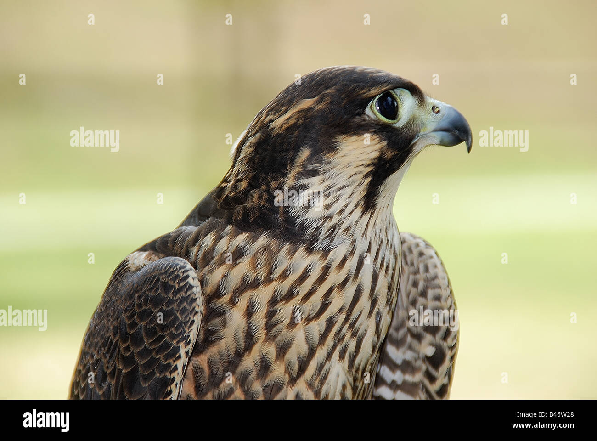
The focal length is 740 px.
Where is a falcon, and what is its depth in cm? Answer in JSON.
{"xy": [290, 263], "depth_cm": 24.6}
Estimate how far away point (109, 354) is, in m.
0.251
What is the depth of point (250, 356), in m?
0.247
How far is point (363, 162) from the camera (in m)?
0.238
